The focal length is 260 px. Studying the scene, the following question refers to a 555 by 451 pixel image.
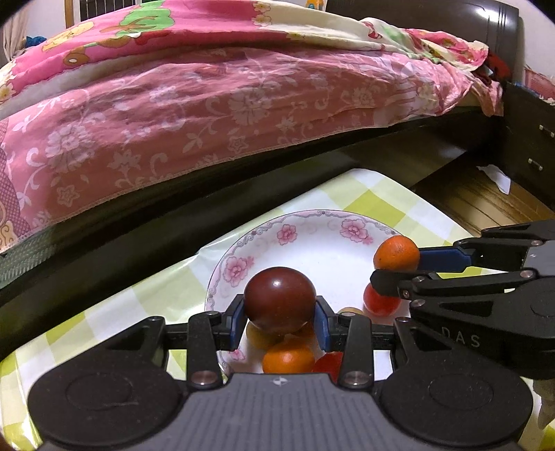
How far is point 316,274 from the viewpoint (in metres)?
0.216

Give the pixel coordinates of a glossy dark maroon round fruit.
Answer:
(280,304)

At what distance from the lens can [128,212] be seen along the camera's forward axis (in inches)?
7.71

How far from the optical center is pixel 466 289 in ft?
0.302

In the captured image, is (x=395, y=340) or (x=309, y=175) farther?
(x=309, y=175)

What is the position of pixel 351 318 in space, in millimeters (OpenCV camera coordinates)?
(29, 32, 97)

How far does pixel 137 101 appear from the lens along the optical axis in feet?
0.529

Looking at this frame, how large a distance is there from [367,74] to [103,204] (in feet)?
1.085

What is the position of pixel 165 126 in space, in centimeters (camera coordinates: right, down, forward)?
(-9.0, -9.0, 17.6)

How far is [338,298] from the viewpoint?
200 millimetres

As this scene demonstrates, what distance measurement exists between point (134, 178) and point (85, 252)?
0.077m

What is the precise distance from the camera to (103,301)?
0.621 ft

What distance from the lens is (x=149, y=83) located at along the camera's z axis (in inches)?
6.46

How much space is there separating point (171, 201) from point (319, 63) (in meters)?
0.212

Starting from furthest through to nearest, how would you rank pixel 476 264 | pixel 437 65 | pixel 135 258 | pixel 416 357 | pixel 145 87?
pixel 437 65 → pixel 135 258 → pixel 145 87 → pixel 476 264 → pixel 416 357

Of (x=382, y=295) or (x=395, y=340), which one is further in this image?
(x=382, y=295)

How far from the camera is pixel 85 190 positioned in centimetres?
16.0

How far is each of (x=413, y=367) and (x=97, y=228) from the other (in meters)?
0.238
